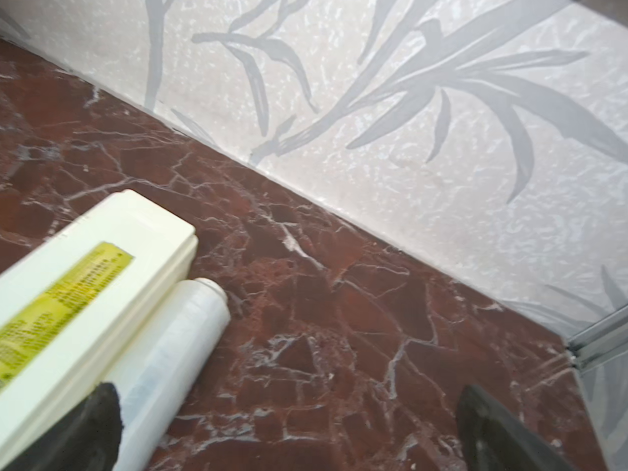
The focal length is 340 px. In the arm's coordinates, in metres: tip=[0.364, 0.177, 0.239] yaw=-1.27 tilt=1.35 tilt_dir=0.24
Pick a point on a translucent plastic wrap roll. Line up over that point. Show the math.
Translucent plastic wrap roll: at (154, 371)
Going straight down, the gripper lands: below the image
Gap right in the image ≈ -0.057 m
Gap up in the image ≈ 0.082 m
Image right, in the arm's axes = (cos(yaw), sin(yaw)) = (cos(-1.27), sin(-1.27)) = (0.296, -0.955)
Image up, in the arm's axes = (-sin(yaw), cos(yaw)) = (0.955, 0.296)
Move = gap right · image right + gap up · image up = -0.057 · (0.296, -0.955) + 0.082 · (0.955, 0.296) = (0.061, 0.079) m
Goal = tip + move = (0.364, 0.177) + (0.061, 0.079) = (0.425, 0.256) m
Length of the move = √(0.061² + 0.079²) = 0.100 m
Lined up before moving (within 0.02 m)? 0.100 ≥ 0.02, so no
